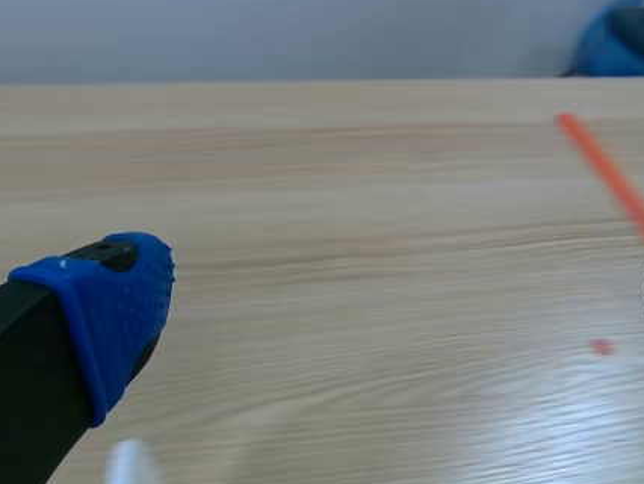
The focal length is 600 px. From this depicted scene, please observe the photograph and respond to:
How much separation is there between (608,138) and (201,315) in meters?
0.35

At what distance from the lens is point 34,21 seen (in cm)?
60.4

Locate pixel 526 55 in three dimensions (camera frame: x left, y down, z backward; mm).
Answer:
(-556, -508, -1571)

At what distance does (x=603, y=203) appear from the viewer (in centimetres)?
40.4

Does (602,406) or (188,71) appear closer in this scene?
(602,406)

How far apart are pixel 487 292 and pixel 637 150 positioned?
0.720ft

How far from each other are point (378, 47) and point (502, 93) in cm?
60.2

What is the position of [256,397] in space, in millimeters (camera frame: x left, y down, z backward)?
(31, 73, -284)

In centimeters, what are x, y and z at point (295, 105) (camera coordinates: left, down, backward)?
(2.1, -10.9, -47.6)

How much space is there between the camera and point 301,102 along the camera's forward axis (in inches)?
18.83

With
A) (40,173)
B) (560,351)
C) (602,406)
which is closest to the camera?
(602,406)

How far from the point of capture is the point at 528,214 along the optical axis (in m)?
0.39

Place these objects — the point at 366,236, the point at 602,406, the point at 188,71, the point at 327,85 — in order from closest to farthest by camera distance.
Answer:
the point at 602,406 → the point at 366,236 → the point at 327,85 → the point at 188,71

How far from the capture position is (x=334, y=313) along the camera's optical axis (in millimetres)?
322

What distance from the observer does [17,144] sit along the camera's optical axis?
1.374ft

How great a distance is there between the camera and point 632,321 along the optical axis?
0.33 meters

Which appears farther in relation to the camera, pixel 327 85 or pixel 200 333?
pixel 327 85

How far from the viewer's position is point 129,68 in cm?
71.4

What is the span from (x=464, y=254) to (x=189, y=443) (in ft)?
0.63

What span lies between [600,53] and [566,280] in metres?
1.79

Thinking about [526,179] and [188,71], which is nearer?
[526,179]

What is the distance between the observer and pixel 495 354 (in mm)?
306

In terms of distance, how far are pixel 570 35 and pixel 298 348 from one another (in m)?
1.73
